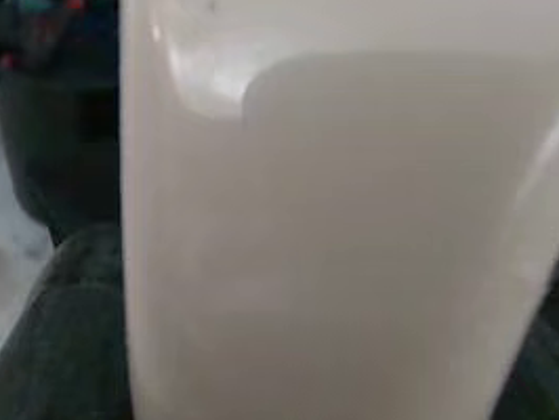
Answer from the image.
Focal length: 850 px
Operator: What depth would a depth sensor at the camera report for the spot at pixel (534, 114)? Reply in plain English.
Robot: The spot at pixel (534, 114) has a depth from the camera of 0.070 m.
Operator: How far into the scene is the spot at pixel (446, 97), counting from the camera? Reply in plain English.
Robot: The picture puts the spot at pixel (446, 97) at a depth of 0.069 m.
Operator: Estimate depth: the spot at pixel (467, 80). Reply in plain English.
Robot: From where the picture was taken, the spot at pixel (467, 80) is about 0.069 m away.
Operator: I'd like the distance from the camera to the spot at pixel (345, 158). Reply in plain English.
Robot: Along the camera's viewing axis, the spot at pixel (345, 158) is 0.071 m out.
Operator: Work out how far the spot at pixel (501, 131) is from the camera's viewpoint. Reply in plain English.
Robot: In camera coordinates, the spot at pixel (501, 131) has a depth of 0.070 m.
Operator: How much distance separates the camera from the spot at pixel (394, 7)? Reply in plain English.
Robot: The range from the camera to the spot at pixel (394, 7) is 0.068 m.
